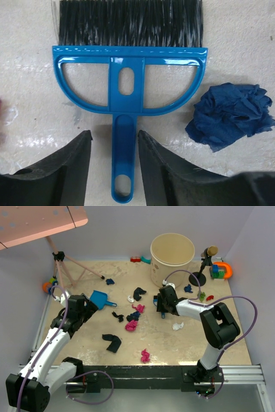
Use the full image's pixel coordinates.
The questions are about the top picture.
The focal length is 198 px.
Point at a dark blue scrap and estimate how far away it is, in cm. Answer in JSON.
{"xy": [232, 115], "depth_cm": 12.5}
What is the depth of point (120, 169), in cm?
16.2
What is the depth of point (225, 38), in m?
0.133
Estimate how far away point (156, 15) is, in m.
0.132
